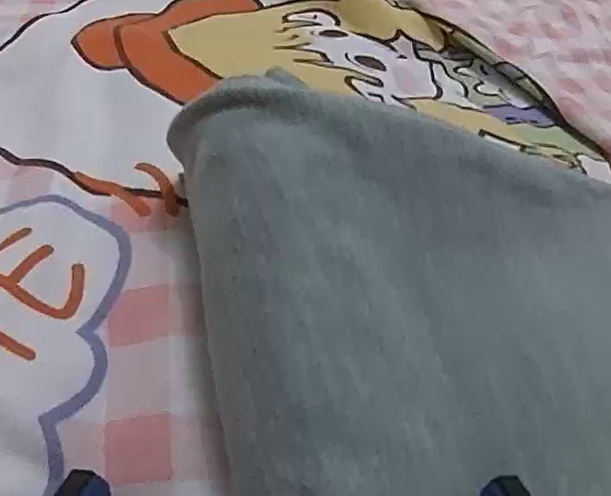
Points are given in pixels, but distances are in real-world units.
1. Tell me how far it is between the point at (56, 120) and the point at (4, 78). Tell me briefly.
Roughly 2.7 inches in a straight line.
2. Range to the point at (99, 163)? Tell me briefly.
Close to 7.0 inches.
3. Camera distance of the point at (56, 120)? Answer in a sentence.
Its depth is about 7.7 inches.
